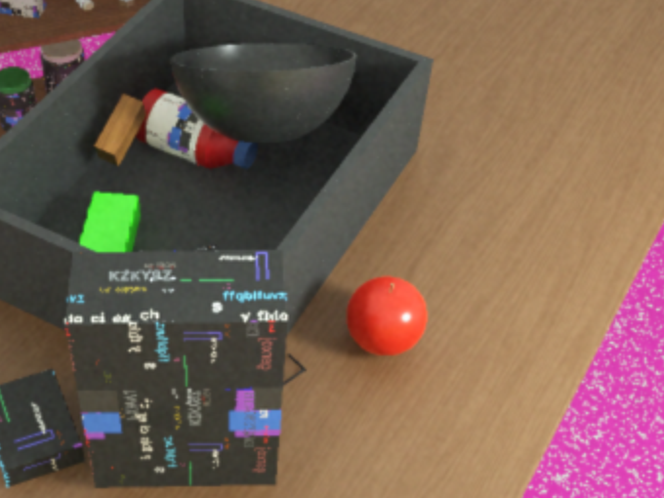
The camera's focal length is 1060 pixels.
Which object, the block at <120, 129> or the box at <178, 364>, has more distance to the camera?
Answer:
The block, it's more distant.
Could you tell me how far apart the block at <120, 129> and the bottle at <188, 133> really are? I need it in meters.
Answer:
Around 0.071 m, point to point.
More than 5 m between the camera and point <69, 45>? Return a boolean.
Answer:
False
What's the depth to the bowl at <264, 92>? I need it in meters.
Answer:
Its depth is about 0.974 m.
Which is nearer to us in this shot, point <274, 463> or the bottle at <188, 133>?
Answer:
Point <274, 463> is in front.
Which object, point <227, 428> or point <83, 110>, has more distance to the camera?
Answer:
That would be point <83, 110>.
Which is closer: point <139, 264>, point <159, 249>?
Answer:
Point <139, 264> is the nearer one.
